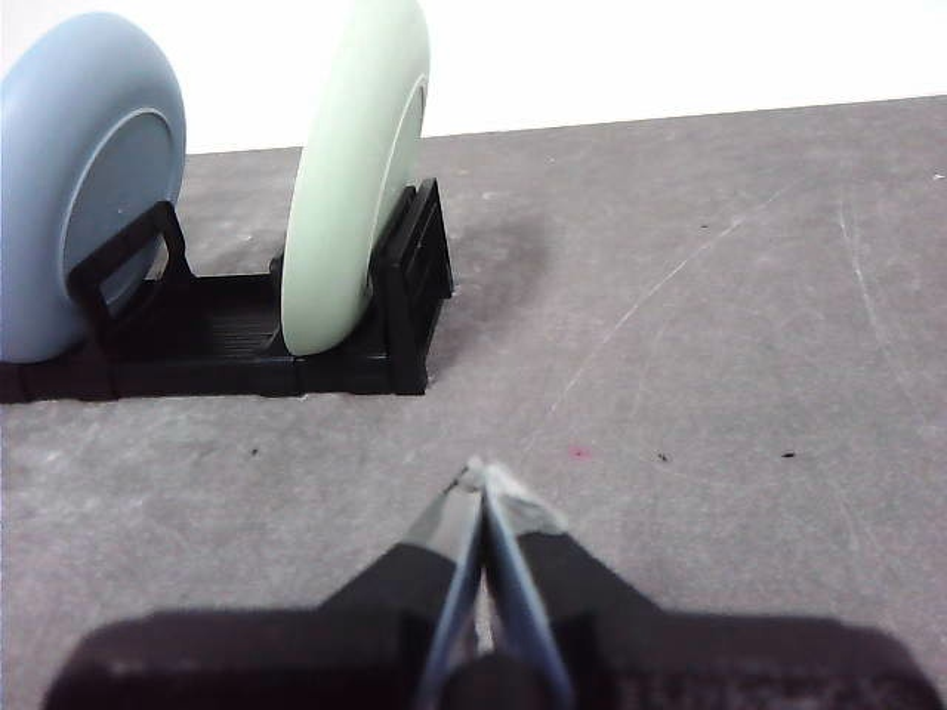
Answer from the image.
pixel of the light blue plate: <80, 179>
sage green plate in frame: True
